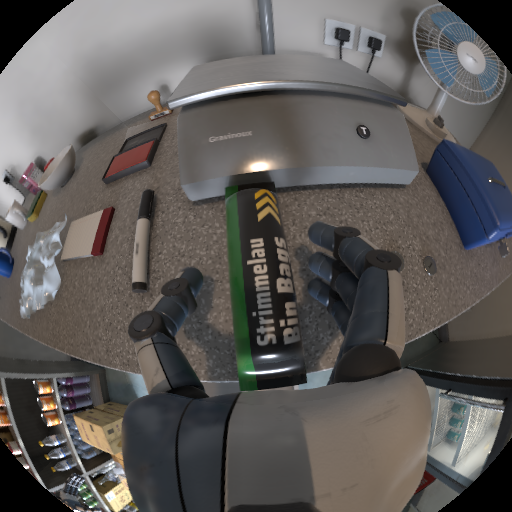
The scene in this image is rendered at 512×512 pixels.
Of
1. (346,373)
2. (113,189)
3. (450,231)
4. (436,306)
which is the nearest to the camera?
(346,373)

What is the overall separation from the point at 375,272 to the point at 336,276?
47 millimetres

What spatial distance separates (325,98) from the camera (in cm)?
15.5

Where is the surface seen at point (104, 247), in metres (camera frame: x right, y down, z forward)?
(-0.213, -0.012, 0.206)

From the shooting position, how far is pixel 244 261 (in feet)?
0.420

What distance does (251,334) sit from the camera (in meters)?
0.111

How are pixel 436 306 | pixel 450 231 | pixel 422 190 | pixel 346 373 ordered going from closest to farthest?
pixel 346 373, pixel 436 306, pixel 450 231, pixel 422 190

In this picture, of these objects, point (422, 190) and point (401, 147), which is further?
point (422, 190)

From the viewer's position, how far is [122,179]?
10.05 inches

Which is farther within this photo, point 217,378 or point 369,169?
point 369,169

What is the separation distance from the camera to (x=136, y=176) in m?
0.251

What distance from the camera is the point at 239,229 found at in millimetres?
138

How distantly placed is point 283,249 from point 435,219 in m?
0.247

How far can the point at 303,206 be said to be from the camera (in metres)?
0.200

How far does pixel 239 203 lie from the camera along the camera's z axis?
0.146 meters

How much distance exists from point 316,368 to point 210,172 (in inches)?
8.27

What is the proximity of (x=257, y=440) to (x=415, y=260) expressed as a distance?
23.7 cm

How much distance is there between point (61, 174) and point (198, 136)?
448 millimetres

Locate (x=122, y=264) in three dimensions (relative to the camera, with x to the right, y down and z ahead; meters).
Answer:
(-0.165, 0.011, 0.194)

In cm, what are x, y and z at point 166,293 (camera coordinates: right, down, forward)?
(-5.5, 2.3, 10.5)

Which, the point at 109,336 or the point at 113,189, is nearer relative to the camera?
the point at 109,336

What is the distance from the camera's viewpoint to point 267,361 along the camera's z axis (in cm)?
10.9

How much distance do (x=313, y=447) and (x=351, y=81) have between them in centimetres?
30.5
